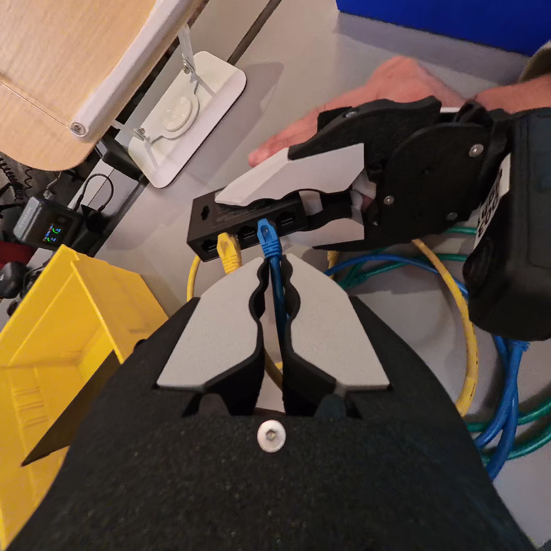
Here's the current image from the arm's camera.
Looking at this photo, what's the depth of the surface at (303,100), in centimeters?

The depth is 30.4 cm.

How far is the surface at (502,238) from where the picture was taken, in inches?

Somewhere near 3.3 in.

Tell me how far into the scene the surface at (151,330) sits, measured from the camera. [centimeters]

Depth: 26.6 cm.

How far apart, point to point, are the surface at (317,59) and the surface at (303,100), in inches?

roughly 2.3 in

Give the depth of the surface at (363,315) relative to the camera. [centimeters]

The camera is 8.5 cm from the surface at (363,315).

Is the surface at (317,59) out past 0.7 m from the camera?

no

